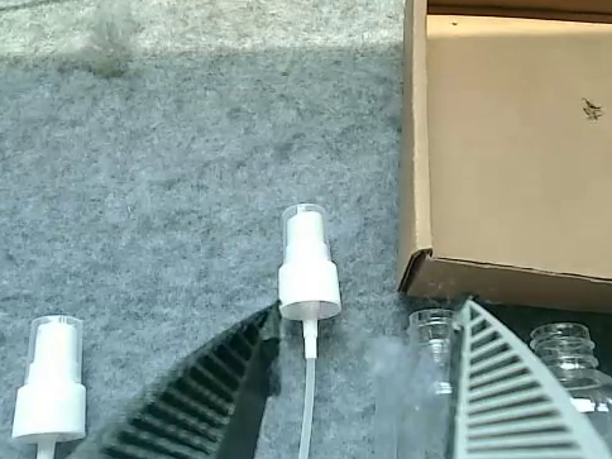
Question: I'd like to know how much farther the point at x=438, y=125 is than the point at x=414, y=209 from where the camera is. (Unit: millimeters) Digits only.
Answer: 62

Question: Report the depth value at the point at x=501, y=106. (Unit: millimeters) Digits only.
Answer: 252

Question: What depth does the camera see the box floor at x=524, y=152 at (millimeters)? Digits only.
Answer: 242

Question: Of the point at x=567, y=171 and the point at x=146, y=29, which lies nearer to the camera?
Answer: point at x=567, y=171

